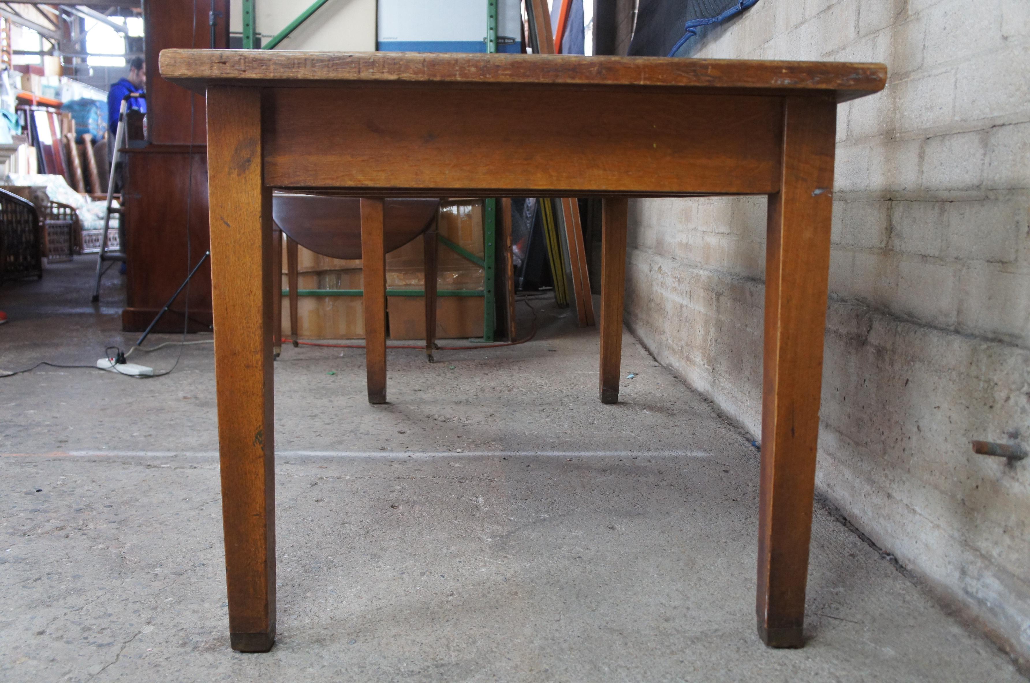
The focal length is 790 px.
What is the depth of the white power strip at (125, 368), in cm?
289.1
